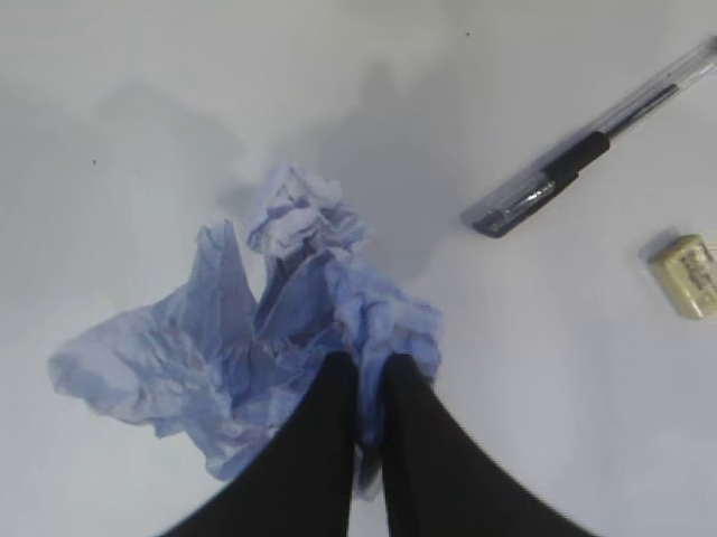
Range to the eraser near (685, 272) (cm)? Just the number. 23.4
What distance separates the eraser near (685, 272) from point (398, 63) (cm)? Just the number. 14.8
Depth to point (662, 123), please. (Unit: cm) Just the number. 24.1
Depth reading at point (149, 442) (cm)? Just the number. 20.9
